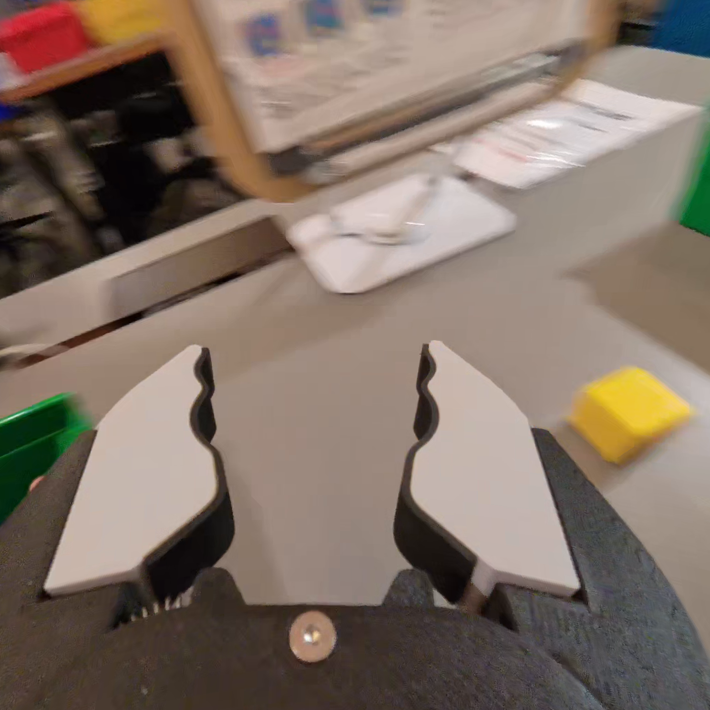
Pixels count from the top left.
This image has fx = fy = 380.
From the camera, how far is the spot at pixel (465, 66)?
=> 31.7 centimetres
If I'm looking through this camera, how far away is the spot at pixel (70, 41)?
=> 120.2 centimetres
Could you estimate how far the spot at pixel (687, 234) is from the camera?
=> 41.5 centimetres
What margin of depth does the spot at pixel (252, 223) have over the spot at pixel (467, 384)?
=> 43.9 centimetres
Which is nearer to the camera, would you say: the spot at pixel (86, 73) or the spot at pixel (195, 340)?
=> the spot at pixel (195, 340)
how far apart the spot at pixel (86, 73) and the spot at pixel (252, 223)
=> 115.6 centimetres
